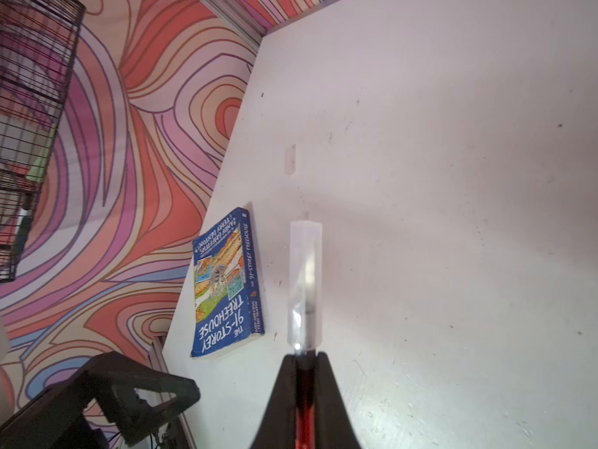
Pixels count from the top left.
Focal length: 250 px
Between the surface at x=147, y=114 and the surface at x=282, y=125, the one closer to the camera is the surface at x=282, y=125.
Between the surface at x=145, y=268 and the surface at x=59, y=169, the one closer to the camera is the surface at x=59, y=169.
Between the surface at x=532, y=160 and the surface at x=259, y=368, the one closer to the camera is the surface at x=532, y=160.
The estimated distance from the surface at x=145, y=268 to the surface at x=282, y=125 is 44 centimetres.
